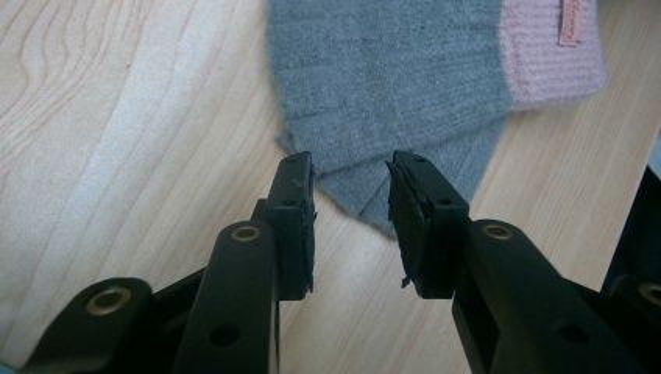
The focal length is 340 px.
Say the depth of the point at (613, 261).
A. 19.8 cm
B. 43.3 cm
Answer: A
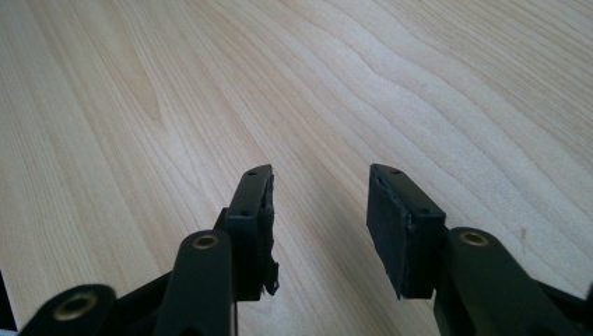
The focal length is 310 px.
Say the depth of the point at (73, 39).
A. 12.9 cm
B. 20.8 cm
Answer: B
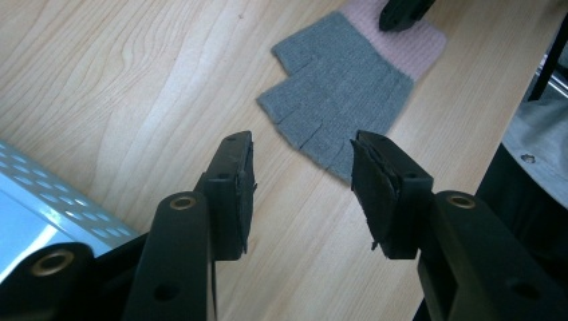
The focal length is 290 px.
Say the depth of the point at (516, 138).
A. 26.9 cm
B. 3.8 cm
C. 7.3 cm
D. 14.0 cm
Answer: A
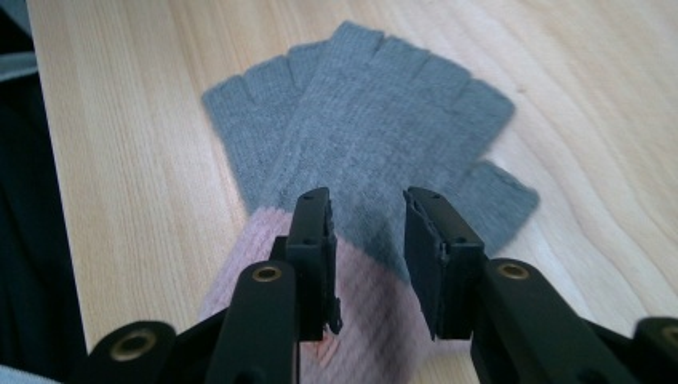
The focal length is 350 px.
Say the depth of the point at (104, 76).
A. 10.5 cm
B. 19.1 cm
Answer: B
